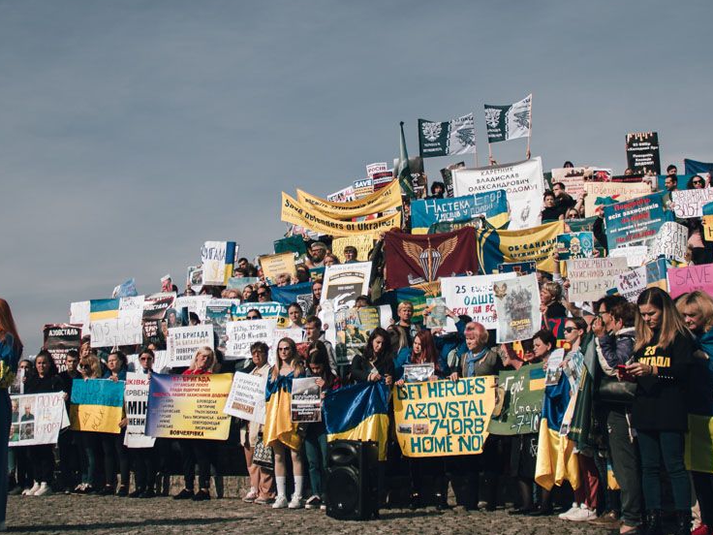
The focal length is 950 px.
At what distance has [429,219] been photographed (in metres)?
23.6

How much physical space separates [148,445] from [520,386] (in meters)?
5.94

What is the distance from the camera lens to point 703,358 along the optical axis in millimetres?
7902

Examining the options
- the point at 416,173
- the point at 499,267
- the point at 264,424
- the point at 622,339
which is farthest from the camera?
the point at 416,173

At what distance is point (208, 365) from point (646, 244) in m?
8.81

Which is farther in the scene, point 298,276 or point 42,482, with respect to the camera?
point 298,276

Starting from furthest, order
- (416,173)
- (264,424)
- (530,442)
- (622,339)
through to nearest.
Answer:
(416,173) → (264,424) → (530,442) → (622,339)

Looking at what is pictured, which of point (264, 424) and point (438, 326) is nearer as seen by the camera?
point (264, 424)

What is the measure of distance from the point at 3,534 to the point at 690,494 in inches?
247

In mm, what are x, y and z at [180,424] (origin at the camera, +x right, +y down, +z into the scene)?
(-2514, 2239, 13518)

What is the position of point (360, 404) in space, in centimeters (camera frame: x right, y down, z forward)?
(5, 168, 1153)

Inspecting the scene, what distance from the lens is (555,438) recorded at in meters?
9.96

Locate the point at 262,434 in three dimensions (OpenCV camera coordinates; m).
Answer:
(-1.27, 2.25, 12.68)

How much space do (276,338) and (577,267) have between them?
505cm

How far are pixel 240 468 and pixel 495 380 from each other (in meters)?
5.01

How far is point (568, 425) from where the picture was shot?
9.52m

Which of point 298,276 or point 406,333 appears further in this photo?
point 298,276

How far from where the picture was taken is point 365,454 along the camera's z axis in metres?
10.4

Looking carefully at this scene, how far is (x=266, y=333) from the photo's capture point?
53.7 ft

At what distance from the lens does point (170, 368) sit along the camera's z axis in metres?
17.0

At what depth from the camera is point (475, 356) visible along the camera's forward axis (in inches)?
449

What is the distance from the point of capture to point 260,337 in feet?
54.1

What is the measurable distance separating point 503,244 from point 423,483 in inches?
327
